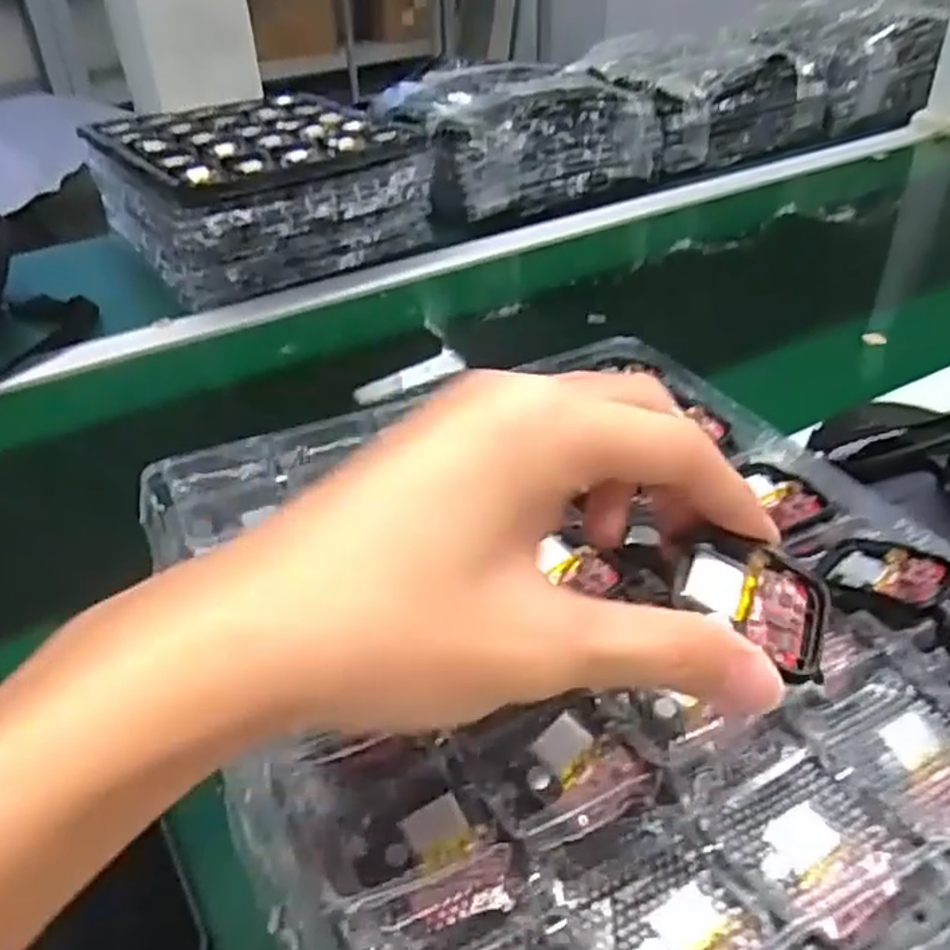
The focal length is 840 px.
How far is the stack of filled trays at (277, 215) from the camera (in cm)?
88.5
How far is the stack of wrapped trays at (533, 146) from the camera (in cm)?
101.5
